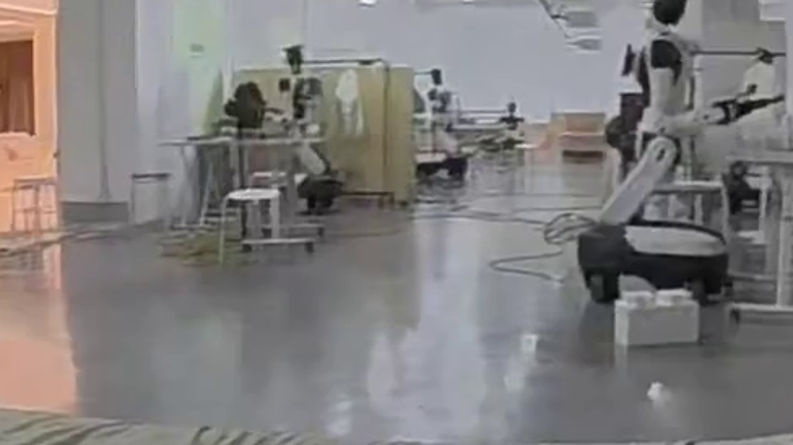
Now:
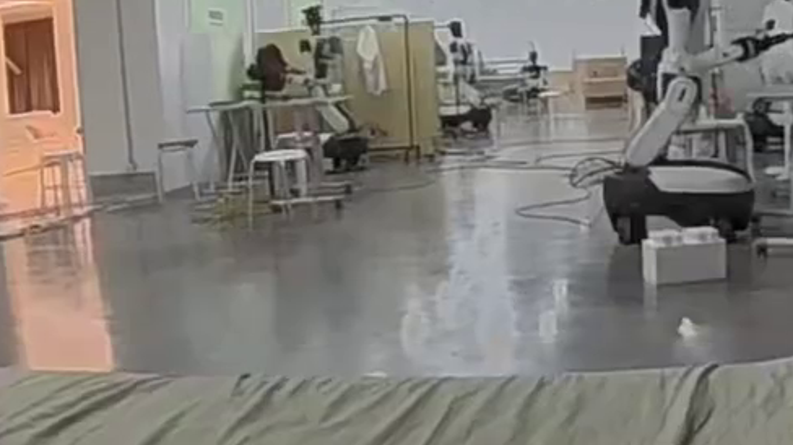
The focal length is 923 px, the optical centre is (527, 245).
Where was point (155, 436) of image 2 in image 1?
out of view
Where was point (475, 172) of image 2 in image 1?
[448, 222]
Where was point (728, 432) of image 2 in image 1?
out of view
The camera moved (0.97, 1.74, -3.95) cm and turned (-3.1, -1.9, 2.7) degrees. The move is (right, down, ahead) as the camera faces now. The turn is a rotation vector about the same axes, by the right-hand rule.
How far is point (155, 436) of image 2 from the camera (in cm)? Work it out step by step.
In image 1: out of view, so can't triangulate
Estimated depth ~ 103.4 cm
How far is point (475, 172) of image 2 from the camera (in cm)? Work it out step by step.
In image 1: (448, 222)
Lens distortion: small
Without the rotation = (448, 222) rotated by (3.1, 1.9, -2.7) degrees = (476, 175)
Disparity in y = 175 - 172 = 3 px, too small to triangulate
Estimated depth ~ 711.1 cm
